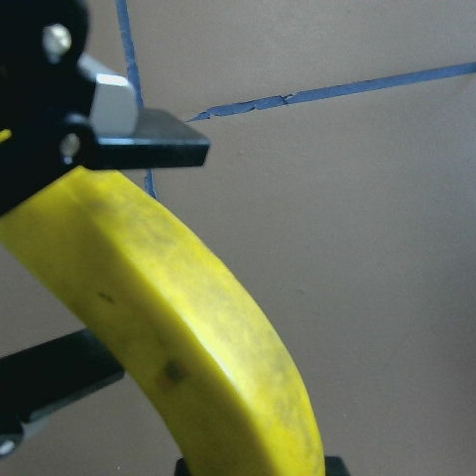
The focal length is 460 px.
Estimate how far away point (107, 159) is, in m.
0.109
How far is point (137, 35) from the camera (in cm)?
41.2
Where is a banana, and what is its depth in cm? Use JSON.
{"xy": [133, 273], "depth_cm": 10.4}
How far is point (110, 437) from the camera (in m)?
0.344
